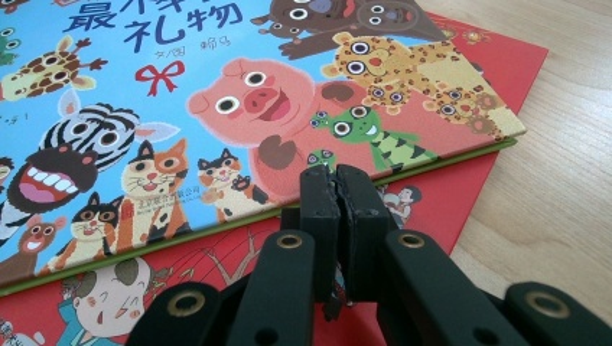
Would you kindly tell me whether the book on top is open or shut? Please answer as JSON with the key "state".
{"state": "shut"}
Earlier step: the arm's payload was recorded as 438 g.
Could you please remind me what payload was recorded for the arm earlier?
438 g
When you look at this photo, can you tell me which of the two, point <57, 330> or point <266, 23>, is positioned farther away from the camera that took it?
Point <266, 23>.
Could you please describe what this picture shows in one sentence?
A black robotic gripper is positioned over two overlapping illustrated children's books, one with colourful cartoon animals on its cover, on a light wooden surface.
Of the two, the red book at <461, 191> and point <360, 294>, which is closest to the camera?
Point <360, 294>.
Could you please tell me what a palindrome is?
A palindrome is a word or phrase that reads the same forwards and backwards, such as "level".
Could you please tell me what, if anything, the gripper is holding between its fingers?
Nothing that can be seen
